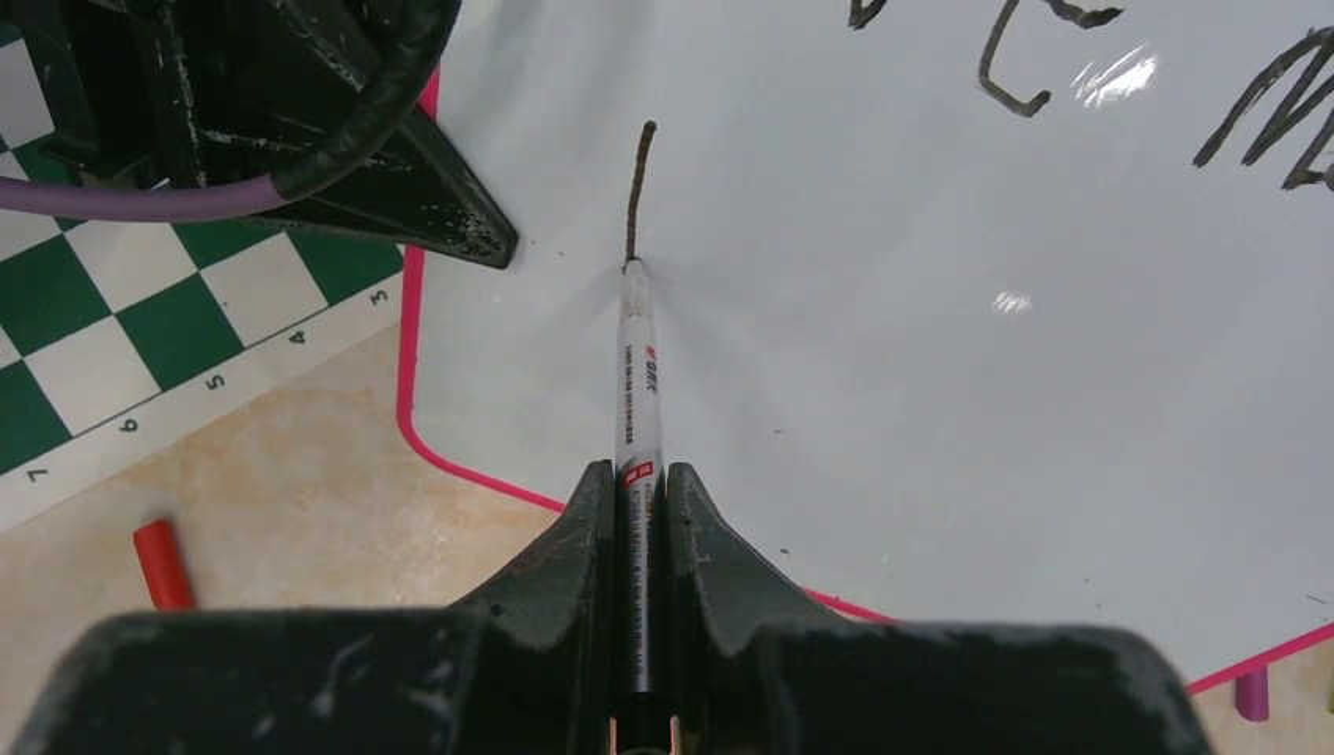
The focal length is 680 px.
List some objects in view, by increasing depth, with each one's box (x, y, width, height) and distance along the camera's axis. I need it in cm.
- whiteboard: [409, 0, 925, 680], 19.6 cm
- red cylinder: [134, 517, 61, 93], 26.7 cm
- green white chessboard: [0, 27, 403, 503], 27.1 cm
- purple cylinder: [1233, 667, 37, 55], 34.3 cm

